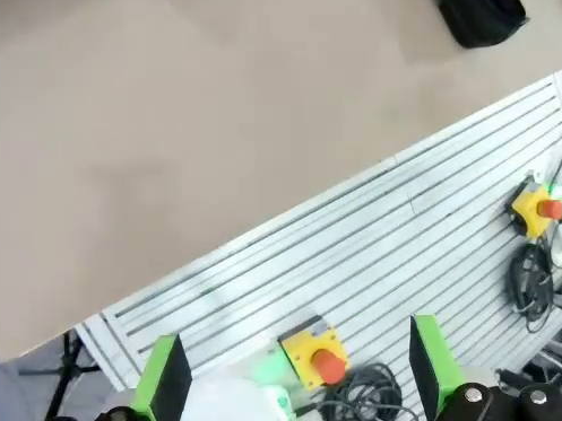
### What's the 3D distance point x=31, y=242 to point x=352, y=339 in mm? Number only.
495

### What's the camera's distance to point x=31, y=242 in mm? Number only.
365

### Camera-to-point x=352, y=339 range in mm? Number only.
640

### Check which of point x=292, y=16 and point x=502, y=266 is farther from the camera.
point x=502, y=266

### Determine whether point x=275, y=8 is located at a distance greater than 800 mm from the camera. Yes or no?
No

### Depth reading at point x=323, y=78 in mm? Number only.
424

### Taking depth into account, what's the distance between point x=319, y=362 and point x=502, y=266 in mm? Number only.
420

